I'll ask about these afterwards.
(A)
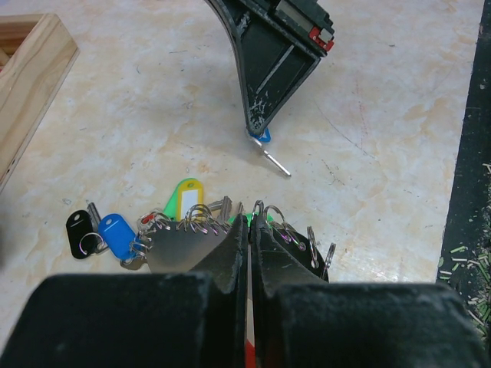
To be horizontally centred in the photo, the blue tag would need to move right.
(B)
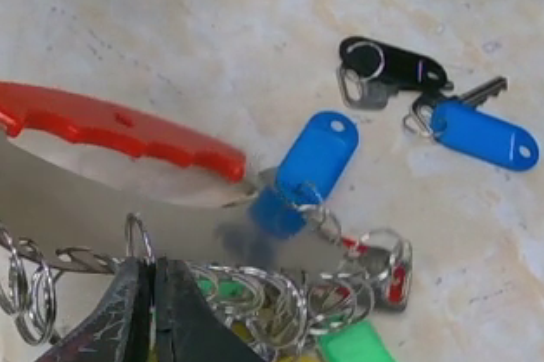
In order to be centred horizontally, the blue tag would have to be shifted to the left.
